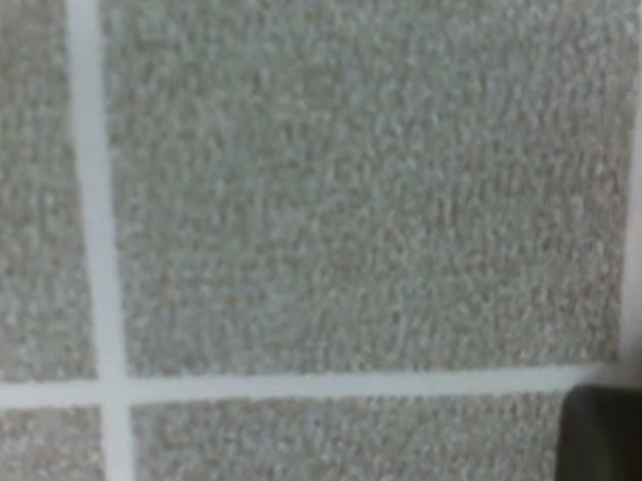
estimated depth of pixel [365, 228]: 11.1 cm
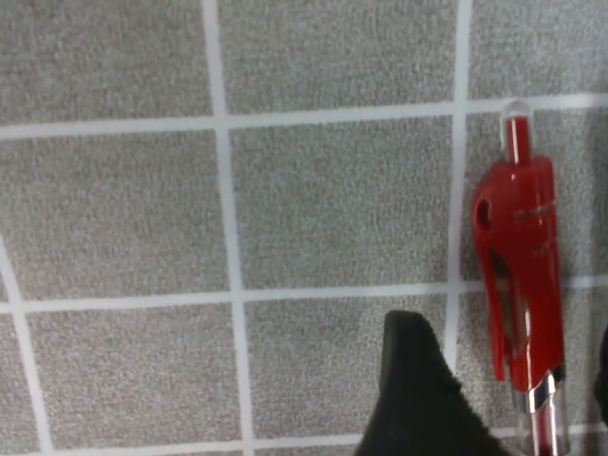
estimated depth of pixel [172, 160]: 11.7 cm
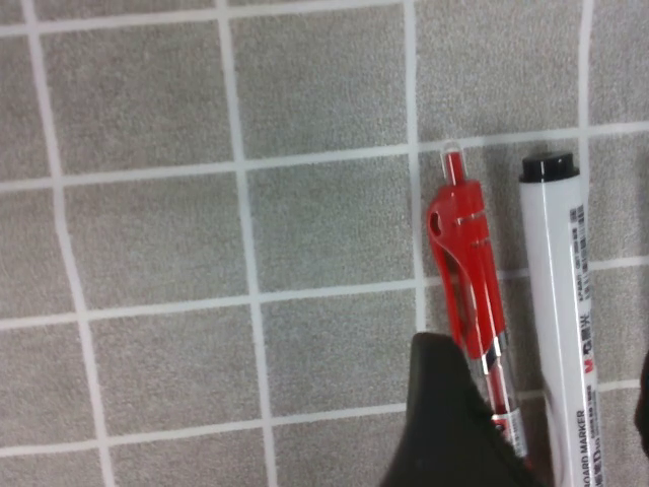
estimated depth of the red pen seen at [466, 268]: 16.6 cm
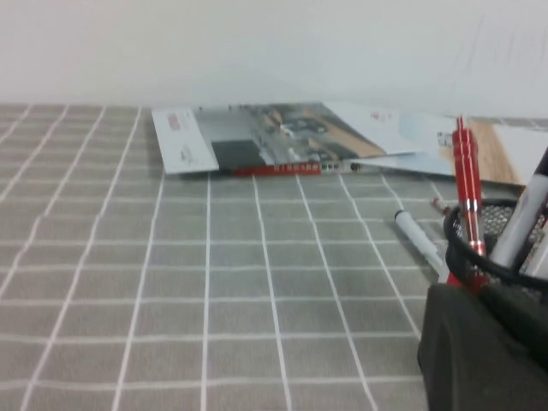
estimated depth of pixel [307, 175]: 57.4 cm
